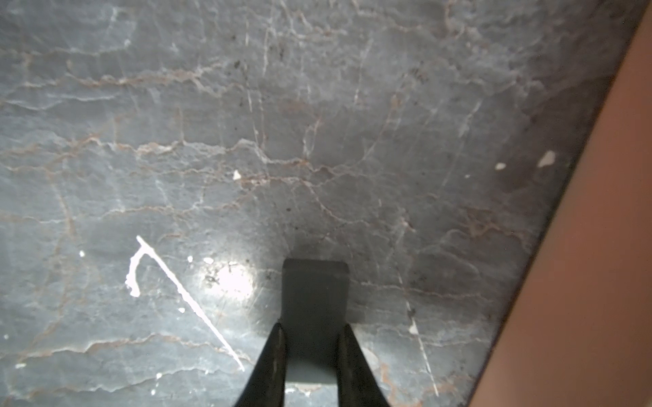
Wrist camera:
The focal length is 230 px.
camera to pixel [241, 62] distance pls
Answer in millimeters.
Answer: I'd estimate 77 mm.
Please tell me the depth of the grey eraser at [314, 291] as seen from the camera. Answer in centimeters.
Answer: Around 8.5 cm.
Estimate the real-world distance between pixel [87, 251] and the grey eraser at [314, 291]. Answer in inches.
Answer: Estimated: 3.6 in.
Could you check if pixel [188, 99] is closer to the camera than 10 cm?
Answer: Yes
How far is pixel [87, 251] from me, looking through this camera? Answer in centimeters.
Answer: 9.1 cm or so.
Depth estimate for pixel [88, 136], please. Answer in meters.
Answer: It's about 0.082 m away.
